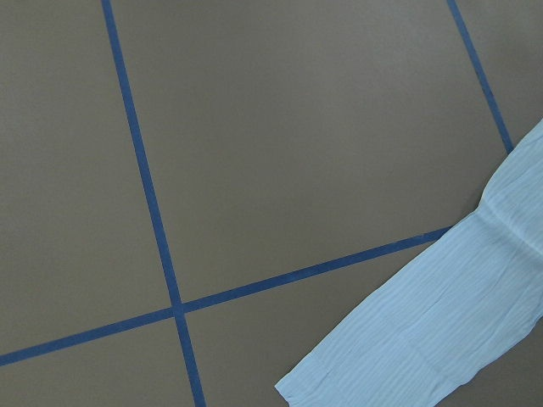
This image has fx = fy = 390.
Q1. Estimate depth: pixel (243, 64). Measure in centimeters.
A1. 44.6 centimeters

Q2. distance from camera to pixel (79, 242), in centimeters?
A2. 40.0 centimeters

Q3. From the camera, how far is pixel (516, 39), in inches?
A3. 18.7 inches

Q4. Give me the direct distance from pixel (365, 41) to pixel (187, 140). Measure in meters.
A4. 0.236 meters

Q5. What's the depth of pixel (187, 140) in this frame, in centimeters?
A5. 42.6 centimeters

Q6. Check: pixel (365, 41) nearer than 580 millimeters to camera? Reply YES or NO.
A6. YES

